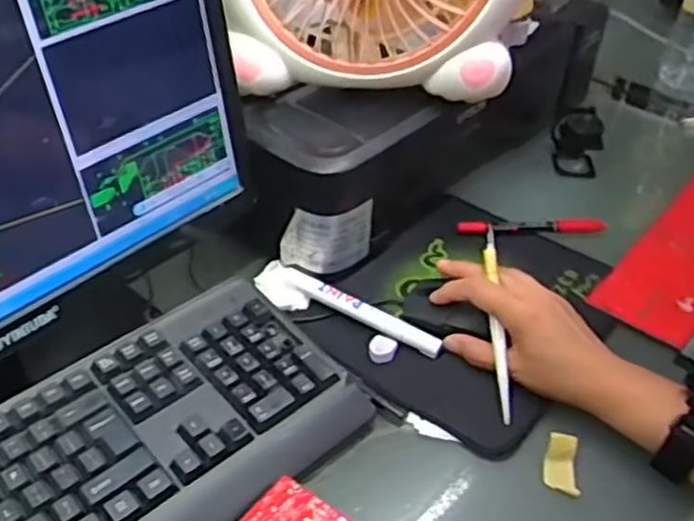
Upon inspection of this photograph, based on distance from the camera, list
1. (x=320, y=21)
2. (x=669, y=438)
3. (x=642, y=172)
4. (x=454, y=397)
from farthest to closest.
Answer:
(x=642, y=172)
(x=320, y=21)
(x=454, y=397)
(x=669, y=438)

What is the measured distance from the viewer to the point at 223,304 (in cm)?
57.6

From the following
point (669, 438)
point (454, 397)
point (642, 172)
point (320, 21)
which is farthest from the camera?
point (642, 172)

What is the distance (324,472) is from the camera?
19.83 inches

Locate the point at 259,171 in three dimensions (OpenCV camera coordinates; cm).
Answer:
(-7.1, -7.1, 60.5)

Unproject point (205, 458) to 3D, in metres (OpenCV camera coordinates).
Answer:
(-0.092, 0.128, 0.473)

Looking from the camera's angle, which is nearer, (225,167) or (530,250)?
(225,167)

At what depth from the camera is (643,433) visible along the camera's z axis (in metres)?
0.507

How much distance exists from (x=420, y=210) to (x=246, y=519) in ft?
1.192

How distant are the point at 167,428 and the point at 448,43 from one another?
36.9cm

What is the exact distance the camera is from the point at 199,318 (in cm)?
56.1

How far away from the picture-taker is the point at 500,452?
51.7cm

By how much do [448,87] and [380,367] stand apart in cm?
24.3

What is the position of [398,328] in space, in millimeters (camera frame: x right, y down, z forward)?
(40, 54, 592)

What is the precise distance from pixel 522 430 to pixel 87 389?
0.991ft

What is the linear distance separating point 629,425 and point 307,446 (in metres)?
0.220

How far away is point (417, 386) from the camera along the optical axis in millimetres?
562

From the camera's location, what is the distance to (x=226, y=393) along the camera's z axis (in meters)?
0.513

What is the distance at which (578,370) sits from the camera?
529 mm

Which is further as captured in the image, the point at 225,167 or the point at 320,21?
the point at 320,21

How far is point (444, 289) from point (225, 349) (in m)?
0.176

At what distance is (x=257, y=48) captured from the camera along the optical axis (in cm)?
59.7
